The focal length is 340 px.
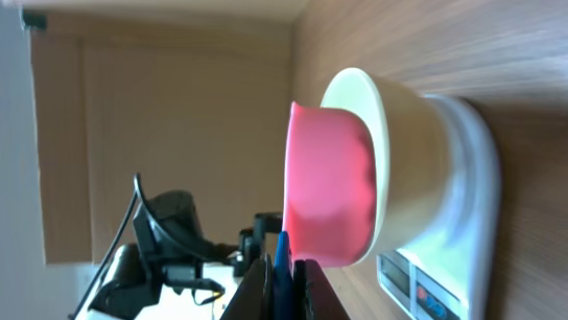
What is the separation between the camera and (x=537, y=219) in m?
0.221

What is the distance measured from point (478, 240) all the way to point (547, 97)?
109 mm

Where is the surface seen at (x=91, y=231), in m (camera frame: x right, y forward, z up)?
(-0.585, 1.036, -0.217)

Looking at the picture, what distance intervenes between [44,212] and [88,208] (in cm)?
12.3

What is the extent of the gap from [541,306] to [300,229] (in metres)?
0.200

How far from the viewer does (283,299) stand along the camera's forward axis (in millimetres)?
82

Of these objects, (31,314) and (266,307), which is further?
(31,314)

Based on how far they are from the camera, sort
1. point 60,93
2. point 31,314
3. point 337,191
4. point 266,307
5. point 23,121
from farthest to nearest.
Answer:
point 31,314 → point 23,121 → point 60,93 → point 337,191 → point 266,307

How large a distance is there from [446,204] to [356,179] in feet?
0.515

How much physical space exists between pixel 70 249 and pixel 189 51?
0.697 metres

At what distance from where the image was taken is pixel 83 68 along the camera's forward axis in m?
0.956

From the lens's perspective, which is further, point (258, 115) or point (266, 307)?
point (258, 115)

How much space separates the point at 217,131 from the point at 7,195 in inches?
53.09

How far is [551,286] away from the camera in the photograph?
0.212 metres

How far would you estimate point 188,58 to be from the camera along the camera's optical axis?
0.986 m

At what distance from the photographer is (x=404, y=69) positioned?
38.7cm

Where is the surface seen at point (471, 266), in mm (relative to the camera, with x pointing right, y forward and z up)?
(141, 254, -80)

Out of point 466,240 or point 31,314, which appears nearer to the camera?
point 466,240

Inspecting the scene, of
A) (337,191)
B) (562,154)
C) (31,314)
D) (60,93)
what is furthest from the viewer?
(31,314)

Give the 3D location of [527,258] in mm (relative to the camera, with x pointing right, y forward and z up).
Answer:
(166, 228, -67)

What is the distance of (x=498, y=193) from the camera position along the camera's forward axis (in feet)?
0.811

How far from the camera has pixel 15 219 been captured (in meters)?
1.698

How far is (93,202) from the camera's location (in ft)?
3.358
